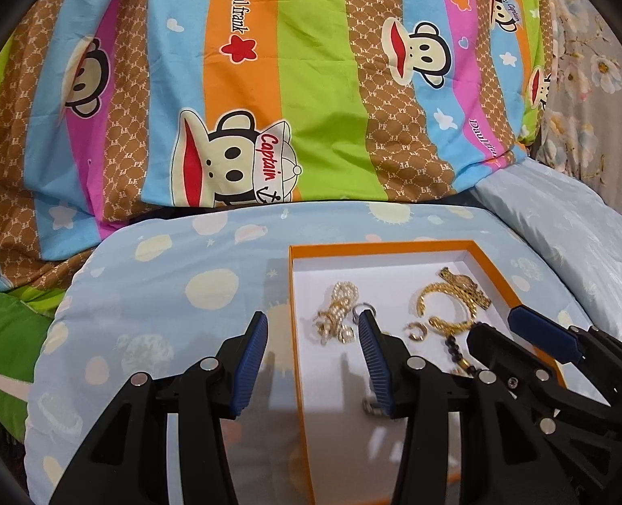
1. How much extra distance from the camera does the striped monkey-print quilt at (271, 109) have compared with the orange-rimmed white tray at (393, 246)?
0.124 meters
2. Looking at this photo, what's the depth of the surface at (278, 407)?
0.140 meters
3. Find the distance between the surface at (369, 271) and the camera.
0.240 meters
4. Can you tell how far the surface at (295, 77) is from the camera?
0.357 meters
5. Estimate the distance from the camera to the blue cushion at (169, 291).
0.208 meters
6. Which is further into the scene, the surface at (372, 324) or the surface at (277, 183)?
the surface at (277, 183)
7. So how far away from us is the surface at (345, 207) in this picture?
0.327 meters
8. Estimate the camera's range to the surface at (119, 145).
0.333 meters
